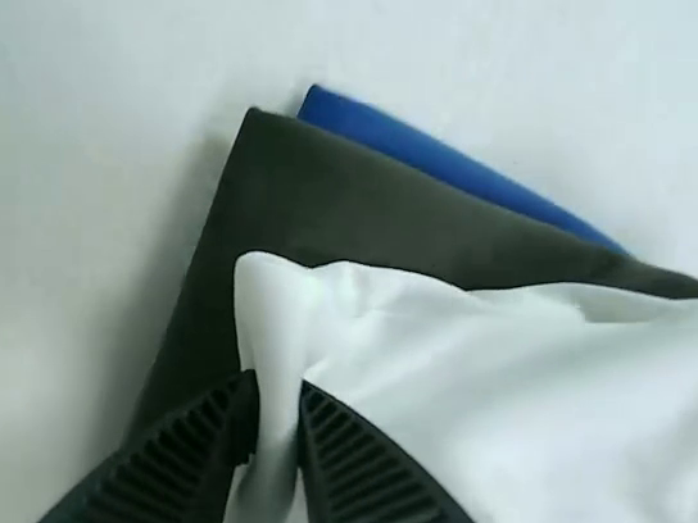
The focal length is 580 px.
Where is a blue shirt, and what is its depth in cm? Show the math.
Pixel: (442, 162)
Edges: (304, 99), (589, 224)
Size in the image = √((589 - 304)² + (224 - 99)²) = 311 px
Real size ≈ 9.8 cm
Distance from the camera = focal length × real size / size in the image = 580 × 9.8 / 311 = 18.3 cm
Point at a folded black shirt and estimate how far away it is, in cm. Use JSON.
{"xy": [302, 207], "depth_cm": 15.0}
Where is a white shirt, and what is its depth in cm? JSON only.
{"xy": [494, 424], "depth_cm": 14.4}
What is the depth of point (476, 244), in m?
0.160
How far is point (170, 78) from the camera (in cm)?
16.4
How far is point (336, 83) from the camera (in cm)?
17.5
